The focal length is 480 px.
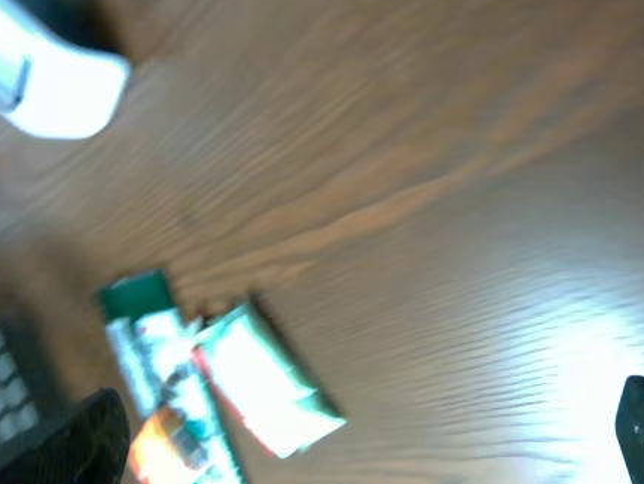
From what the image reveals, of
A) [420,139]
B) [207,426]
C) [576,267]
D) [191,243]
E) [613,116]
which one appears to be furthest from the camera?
[207,426]

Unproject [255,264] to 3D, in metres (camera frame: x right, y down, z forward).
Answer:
(-0.052, 0.018, 0.392)

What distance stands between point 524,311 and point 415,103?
0.442 feet

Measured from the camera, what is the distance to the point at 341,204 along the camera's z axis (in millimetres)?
325

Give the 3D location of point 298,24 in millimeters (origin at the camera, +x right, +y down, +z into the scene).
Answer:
(-14, -137, 307)

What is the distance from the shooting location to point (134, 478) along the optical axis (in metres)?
0.643

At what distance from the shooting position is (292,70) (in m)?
0.320

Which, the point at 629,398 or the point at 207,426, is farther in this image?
the point at 207,426

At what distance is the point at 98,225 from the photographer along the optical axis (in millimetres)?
518

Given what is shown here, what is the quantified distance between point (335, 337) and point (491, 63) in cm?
21.6

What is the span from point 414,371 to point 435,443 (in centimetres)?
5.6

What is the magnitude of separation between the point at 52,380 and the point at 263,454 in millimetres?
393

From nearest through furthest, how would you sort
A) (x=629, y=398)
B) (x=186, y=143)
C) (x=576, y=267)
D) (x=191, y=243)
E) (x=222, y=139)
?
(x=629, y=398)
(x=576, y=267)
(x=222, y=139)
(x=186, y=143)
(x=191, y=243)

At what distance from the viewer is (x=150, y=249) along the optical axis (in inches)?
18.65

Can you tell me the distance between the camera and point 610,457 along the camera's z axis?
25.9 centimetres

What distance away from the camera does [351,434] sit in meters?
0.380

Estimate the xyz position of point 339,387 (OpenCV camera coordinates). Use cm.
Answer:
(1.5, 11.3, 37.4)

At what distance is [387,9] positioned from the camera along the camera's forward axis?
269mm

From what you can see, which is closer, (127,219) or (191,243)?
(191,243)

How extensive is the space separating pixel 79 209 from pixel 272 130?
0.969 feet

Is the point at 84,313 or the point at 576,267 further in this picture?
the point at 84,313

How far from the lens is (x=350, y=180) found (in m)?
0.316

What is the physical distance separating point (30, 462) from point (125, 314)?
0.482 metres
